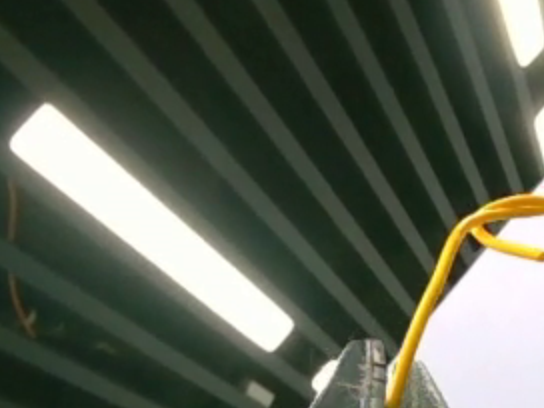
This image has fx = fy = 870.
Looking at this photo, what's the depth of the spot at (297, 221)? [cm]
245.6 cm
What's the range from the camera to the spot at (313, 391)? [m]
2.950 m
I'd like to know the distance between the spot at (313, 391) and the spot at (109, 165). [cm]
137.6 cm
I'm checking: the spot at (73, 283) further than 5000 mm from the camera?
no
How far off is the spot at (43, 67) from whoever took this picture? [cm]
166.6 cm
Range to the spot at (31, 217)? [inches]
74.1 in
